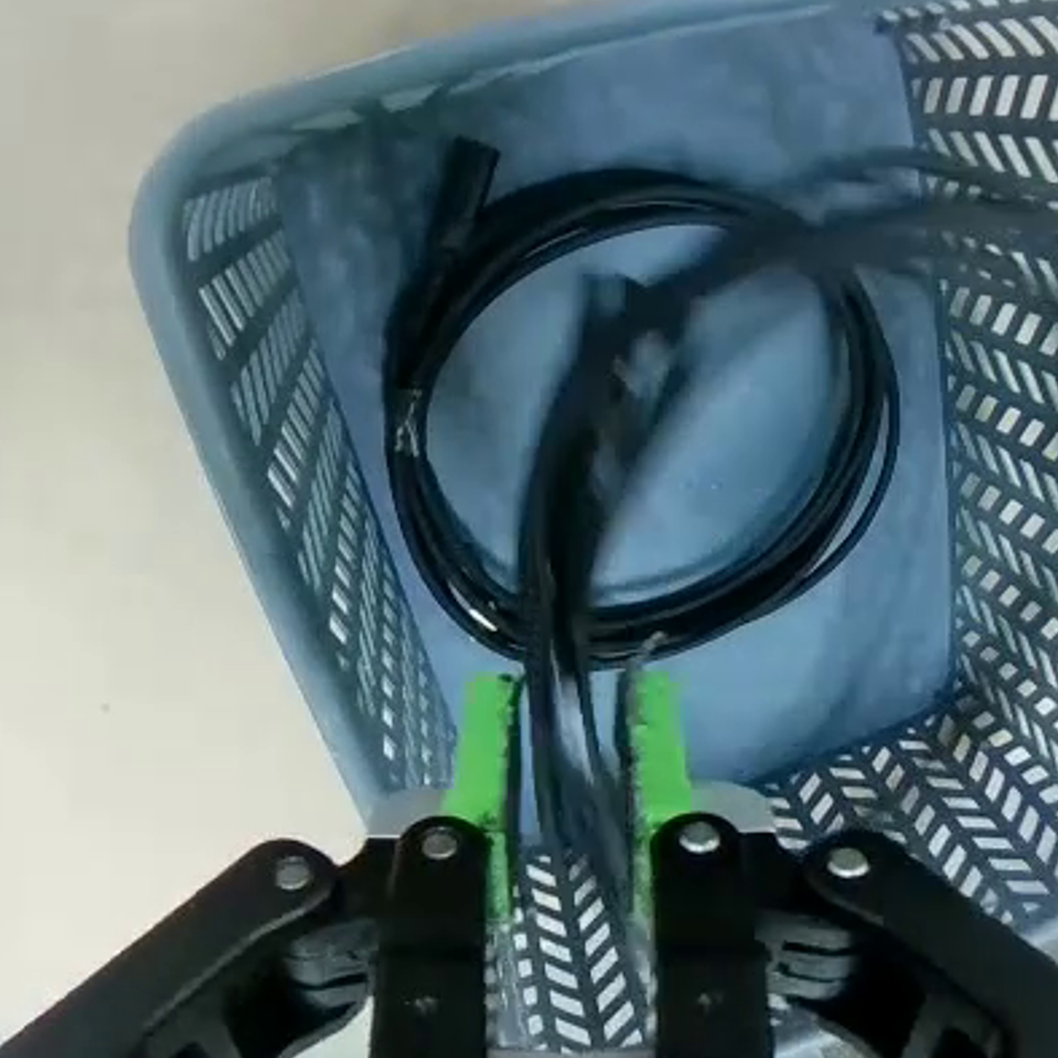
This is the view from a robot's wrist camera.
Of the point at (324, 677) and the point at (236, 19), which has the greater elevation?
Of the point at (324, 677) and the point at (236, 19), the point at (324, 677) is higher.
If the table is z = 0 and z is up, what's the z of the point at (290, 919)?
The point at (290, 919) is 8.5 in above the table.
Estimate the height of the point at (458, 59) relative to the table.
The point at (458, 59) is 4.9 in above the table.
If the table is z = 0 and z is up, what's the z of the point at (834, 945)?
The point at (834, 945) is 8.9 in above the table.
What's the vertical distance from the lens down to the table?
The camera is 11.2 in above the table.
